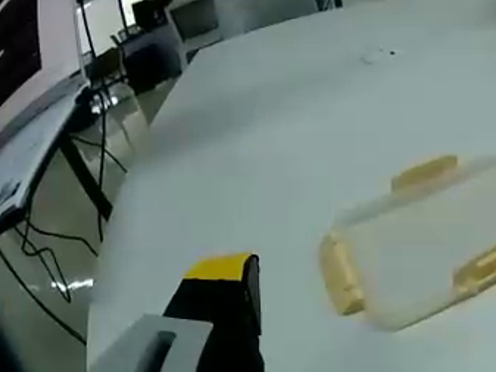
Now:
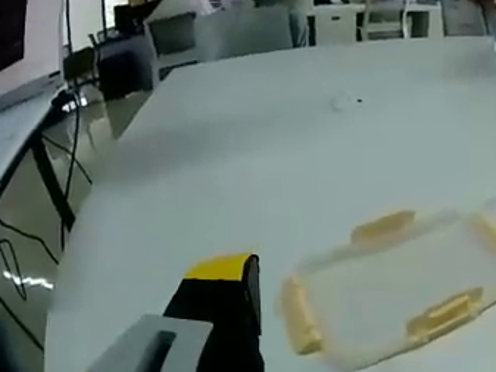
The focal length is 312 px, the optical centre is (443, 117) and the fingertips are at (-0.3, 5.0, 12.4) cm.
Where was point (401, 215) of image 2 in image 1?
[442, 161]
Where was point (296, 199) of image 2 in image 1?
[332, 155]
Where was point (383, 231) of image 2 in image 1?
[424, 178]
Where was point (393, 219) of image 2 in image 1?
[434, 166]
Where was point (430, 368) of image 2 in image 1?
[478, 320]
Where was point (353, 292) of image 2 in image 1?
[395, 244]
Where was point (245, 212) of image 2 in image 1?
[279, 175]
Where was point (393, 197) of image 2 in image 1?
[432, 144]
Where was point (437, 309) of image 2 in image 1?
[485, 257]
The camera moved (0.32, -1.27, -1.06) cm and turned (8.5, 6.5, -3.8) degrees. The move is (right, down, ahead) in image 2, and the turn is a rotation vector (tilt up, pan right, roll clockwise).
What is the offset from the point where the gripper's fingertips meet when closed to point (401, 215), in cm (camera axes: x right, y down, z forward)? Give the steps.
Same point in image 1: (442, 161)
Lens distortion: small
Corrected for the turn = (442, 161) rotated by (-8.5, -6.5, 3.8) degrees = (401, 209)
Parallax in y = 209 − 215 = -6 px, too small to triangulate
Depth ≈ 25.1 cm
Right of the camera ≈ -3.6 cm
Down from the camera ≈ 8.2 cm
Offset = (right, down, depth) − fingertips = (-3.6, 8.2, 25.1) − (-0.3, 5.0, 12.4) = (-3.3, 3.2, 12.7) cm
Between the fingers? no
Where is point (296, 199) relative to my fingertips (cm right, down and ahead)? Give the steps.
Same point in image 1: (332, 155)
Lens distortion: too large to triangulate
Depth ≈ 30.3 cm
Right of the camera ≈ -16.0 cm
Down from the camera ≈ 8.9 cm
Offset = (right, down, depth) − fingertips = (-16.0, 8.9, 30.3) − (-0.3, 5.0, 12.4) = (-15.7, 3.9, 17.9) cm
Between the fingers? no
